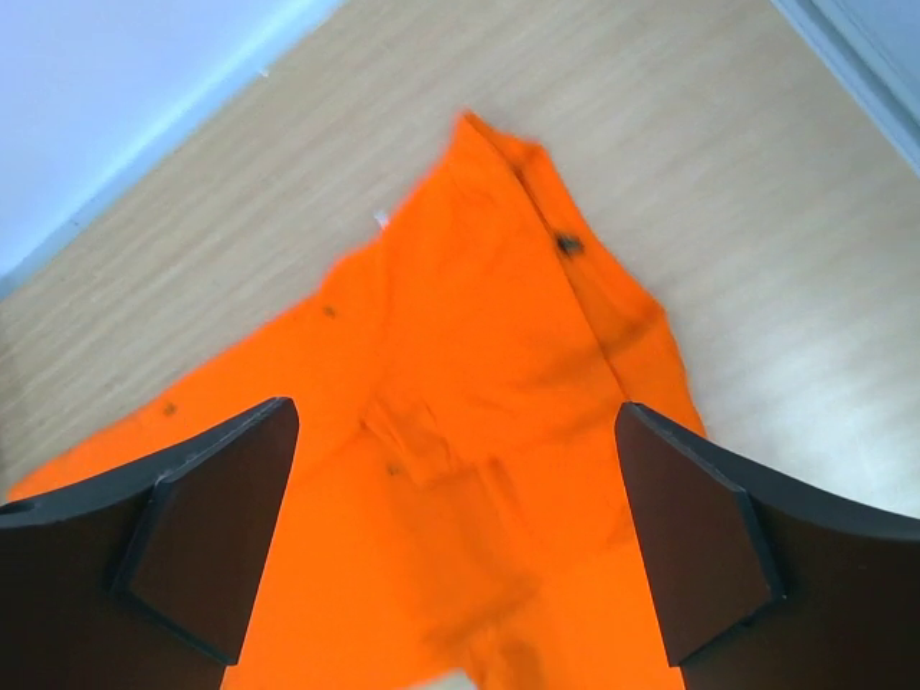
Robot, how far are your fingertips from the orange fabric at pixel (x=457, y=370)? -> I estimate 0.244m.
